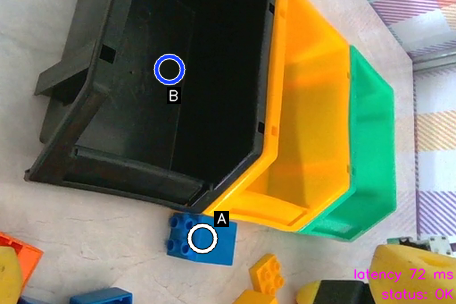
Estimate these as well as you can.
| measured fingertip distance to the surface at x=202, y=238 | 6.1 in |
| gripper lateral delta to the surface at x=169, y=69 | 0.7 in left |
